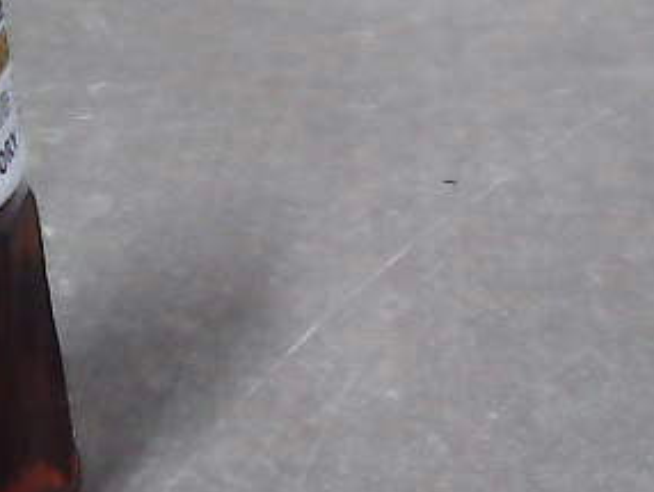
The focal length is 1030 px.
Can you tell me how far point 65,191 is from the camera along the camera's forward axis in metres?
0.43

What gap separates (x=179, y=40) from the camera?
1.895 feet

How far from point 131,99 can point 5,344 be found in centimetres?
29.3

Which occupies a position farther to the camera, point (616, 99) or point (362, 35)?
point (362, 35)

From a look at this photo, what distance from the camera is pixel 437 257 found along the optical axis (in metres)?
0.39

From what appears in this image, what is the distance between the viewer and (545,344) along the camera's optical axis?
345 millimetres

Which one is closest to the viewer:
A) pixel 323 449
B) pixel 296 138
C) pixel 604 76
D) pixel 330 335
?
pixel 323 449

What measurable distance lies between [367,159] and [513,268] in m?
0.10

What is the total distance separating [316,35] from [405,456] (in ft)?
1.14

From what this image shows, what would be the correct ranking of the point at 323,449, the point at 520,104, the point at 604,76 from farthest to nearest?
the point at 604,76
the point at 520,104
the point at 323,449

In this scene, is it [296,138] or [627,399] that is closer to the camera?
[627,399]

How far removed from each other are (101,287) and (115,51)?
0.23 m

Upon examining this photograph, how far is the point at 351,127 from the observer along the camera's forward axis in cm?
48.9

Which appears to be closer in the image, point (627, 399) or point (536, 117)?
point (627, 399)

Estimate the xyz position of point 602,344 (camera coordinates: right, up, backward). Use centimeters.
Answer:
(9.4, -3.3, -34.6)

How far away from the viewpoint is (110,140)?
0.47 meters

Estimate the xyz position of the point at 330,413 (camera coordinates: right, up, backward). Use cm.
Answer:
(0.1, -5.1, -31.2)

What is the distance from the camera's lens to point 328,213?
417 mm

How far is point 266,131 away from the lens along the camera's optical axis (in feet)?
1.58

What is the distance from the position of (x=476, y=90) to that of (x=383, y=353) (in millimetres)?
230

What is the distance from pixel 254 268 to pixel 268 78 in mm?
182

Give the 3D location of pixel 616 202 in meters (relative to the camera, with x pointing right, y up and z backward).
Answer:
(0.122, 0.018, -0.431)

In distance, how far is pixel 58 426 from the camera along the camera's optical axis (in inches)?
10.12
